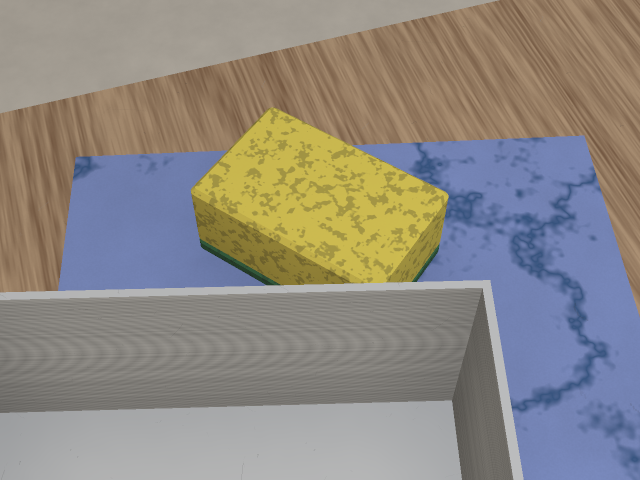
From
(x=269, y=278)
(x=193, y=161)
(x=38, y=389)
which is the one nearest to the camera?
(x=38, y=389)

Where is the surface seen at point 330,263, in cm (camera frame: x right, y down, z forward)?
(0.4, 0.9, 34.5)

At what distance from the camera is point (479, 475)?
0.984ft

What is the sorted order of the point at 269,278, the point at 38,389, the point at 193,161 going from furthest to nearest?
1. the point at 193,161
2. the point at 269,278
3. the point at 38,389

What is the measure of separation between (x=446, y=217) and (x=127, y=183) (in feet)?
0.486

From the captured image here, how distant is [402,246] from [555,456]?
0.323 feet

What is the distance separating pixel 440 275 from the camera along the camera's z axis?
391 millimetres

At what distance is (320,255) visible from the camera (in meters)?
0.347

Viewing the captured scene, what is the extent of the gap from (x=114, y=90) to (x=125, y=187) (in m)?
0.066

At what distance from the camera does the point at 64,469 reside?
0.337 metres

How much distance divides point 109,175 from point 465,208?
0.545 feet

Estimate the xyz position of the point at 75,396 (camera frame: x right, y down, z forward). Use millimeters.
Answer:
(-92, 59, 340)

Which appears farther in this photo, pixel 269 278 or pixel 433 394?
pixel 269 278

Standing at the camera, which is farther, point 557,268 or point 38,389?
point 557,268

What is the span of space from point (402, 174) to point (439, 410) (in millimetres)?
96

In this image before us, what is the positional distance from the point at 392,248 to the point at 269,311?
7.3cm

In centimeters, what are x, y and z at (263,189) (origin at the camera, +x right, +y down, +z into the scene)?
(-2.3, -2.0, 36.6)

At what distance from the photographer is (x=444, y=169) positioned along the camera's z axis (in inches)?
16.76

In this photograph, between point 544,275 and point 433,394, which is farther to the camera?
point 544,275

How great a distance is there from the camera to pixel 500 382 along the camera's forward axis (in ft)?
0.878

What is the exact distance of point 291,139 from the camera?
1.253 feet

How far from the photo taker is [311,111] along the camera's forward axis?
450 millimetres

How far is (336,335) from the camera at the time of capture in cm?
30.9
